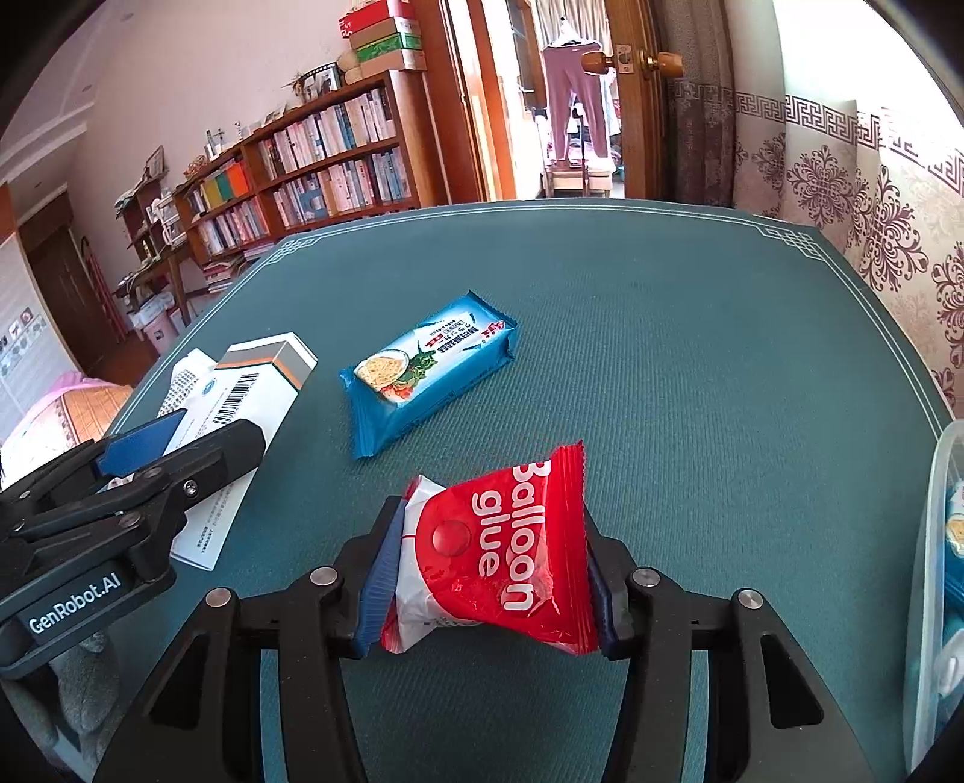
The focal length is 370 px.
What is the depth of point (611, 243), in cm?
28.3
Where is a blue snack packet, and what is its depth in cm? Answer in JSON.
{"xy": [396, 387], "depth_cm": 17.3}
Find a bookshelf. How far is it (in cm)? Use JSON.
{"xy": [246, 194], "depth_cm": 128.8}
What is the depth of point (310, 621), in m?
0.061
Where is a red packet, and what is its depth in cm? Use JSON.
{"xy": [493, 547], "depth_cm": 9.6}
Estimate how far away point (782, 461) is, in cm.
12.9
